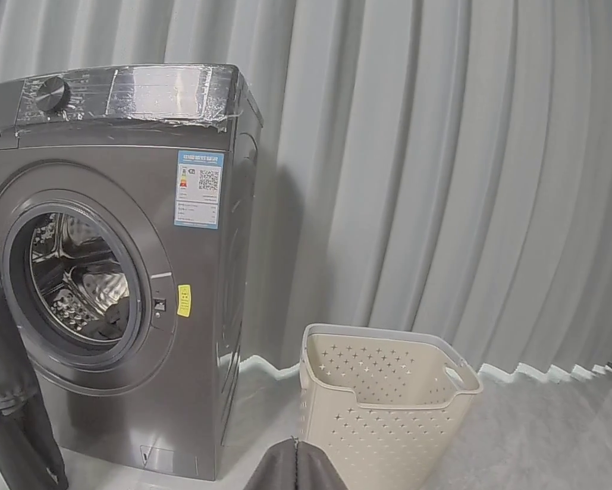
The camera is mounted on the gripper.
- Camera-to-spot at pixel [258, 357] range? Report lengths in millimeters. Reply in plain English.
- Its depth is about 1136 mm.
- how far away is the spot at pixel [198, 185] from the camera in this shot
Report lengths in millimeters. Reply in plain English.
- It's 436 mm away.
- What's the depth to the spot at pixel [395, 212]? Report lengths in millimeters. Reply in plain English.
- I'd estimate 1059 mm.
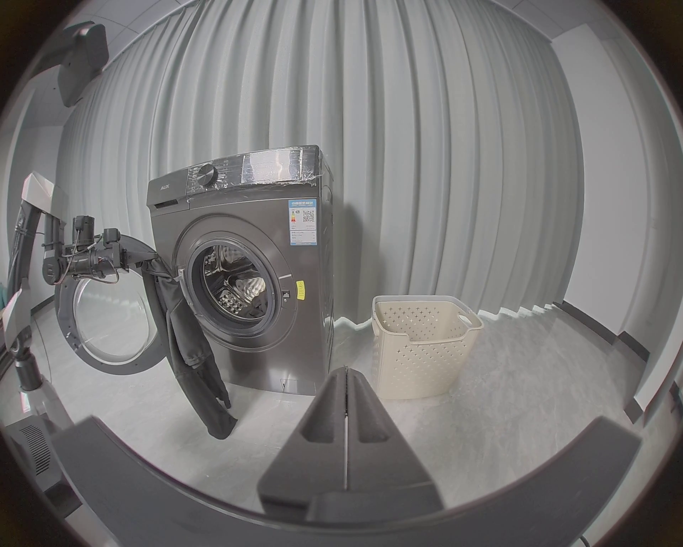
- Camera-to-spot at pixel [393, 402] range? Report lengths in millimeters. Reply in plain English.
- Its depth is about 639 mm.
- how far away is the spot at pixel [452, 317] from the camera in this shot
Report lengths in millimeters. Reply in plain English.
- It's 734 mm away.
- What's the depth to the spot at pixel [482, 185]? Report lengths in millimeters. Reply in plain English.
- I'd estimate 870 mm.
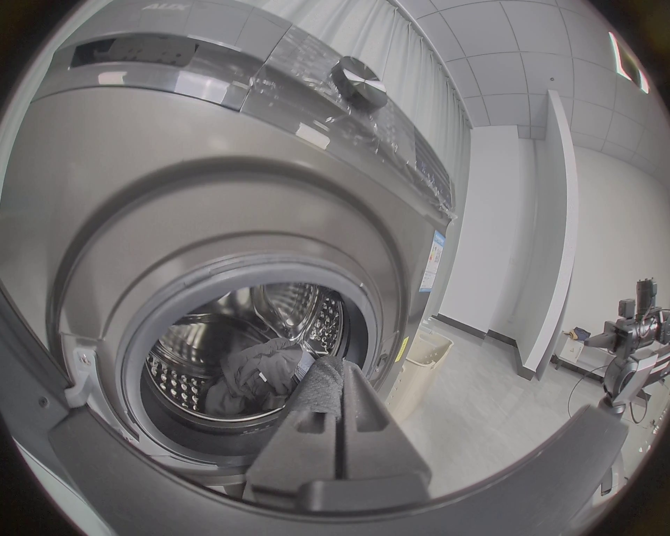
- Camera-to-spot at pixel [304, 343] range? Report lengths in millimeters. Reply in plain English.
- Its depth is about 534 mm.
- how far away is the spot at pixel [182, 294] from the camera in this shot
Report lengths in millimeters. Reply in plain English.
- It's 100 mm away.
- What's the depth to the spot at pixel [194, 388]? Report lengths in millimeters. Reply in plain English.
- I'd estimate 324 mm.
